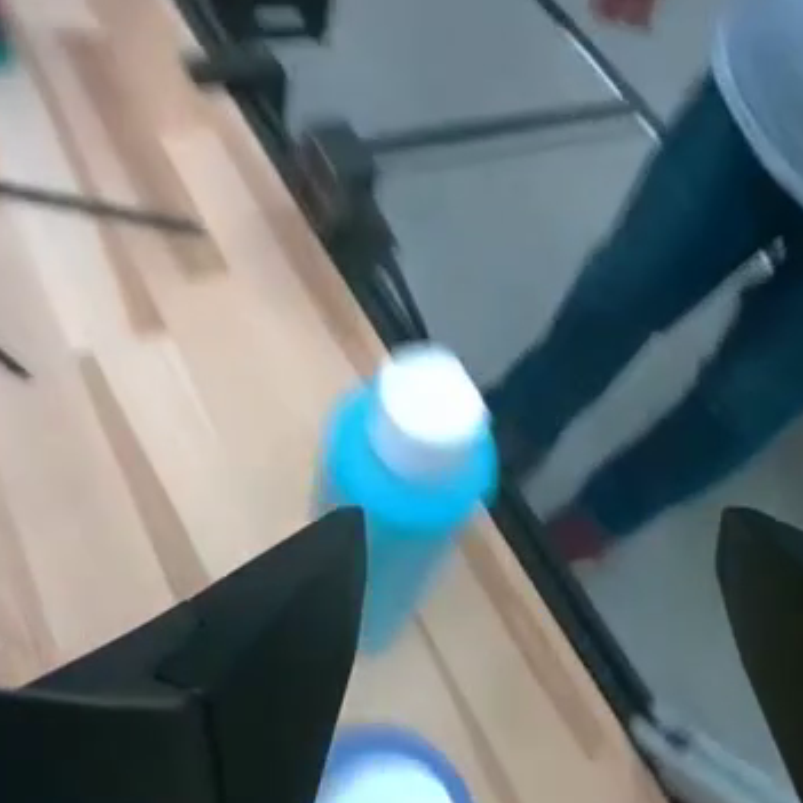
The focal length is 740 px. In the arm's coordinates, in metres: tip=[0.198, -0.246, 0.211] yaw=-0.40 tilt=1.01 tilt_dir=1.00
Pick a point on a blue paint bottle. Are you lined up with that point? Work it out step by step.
Blue paint bottle: at (408, 470)
Where the gripper would land if it went straight down: (371, 786)
Offset right in the picture ≈ -0.013 m, after correcting for the viewing angle (in raw pixels, the point is right of the landing spot)
Offset up in the picture ≈ 0.054 m
Picture right, in the arm's axes = (cos(yaw), sin(yaw)) = (cos(-0.40), sin(-0.40)) = (0.921, -0.389)
Picture up, in the arm's axes = (-sin(yaw), cos(yaw)) = (0.389, 0.921)
Move = offset right × picture right + offset up × picture up = -0.013 × (0.921, -0.389) + 0.054 × (0.389, 0.921) = (0.009, 0.055) m
New position = tip + move = (0.198, -0.246) + (0.009, 0.055) = (0.207, -0.191) m
Distance to move = √(0.009² + 0.055²) = 0.056 m
Lined up (within 0.02 m)? 0.056 ≥ 0.02, so no
